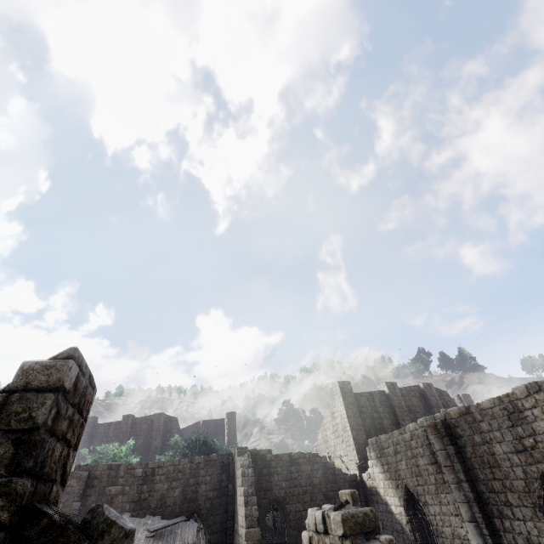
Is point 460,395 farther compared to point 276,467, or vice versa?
point 460,395

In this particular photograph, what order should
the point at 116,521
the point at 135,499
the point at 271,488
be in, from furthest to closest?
the point at 271,488
the point at 135,499
the point at 116,521

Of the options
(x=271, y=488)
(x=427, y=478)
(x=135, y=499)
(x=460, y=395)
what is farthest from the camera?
(x=460, y=395)

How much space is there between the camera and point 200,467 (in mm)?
18703

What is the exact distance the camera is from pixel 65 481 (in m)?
3.31

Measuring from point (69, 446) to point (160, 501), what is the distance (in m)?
19.1

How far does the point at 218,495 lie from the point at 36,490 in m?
19.9

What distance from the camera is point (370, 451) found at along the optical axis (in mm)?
19641

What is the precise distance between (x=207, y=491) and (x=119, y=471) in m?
5.86

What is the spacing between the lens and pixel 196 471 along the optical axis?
1855cm

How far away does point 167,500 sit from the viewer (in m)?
17.3

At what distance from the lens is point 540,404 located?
406 inches

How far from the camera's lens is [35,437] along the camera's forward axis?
2.62 metres

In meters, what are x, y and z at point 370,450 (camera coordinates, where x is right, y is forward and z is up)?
(7.11, 19.69, -12.89)

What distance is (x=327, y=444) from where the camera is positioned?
26109 mm

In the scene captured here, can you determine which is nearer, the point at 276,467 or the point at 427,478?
the point at 427,478

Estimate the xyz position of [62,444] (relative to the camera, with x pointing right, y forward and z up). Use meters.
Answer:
(-2.40, 3.11, -1.98)

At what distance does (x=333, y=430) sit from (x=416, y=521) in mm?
9902

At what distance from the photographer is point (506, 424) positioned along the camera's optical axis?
1138cm

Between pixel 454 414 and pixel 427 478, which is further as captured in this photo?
pixel 427 478

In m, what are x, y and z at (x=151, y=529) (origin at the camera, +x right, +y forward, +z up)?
(-5.93, 13.41, -12.68)

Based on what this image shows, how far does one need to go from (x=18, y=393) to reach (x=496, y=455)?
16.5m

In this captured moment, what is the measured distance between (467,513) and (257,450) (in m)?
12.9
